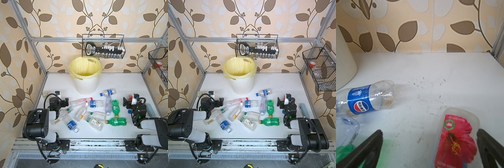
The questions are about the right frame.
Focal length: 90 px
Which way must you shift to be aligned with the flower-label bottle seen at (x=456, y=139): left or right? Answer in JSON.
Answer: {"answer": "right"}
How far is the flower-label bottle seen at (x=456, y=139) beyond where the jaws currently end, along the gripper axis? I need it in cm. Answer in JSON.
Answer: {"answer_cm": 1.5}
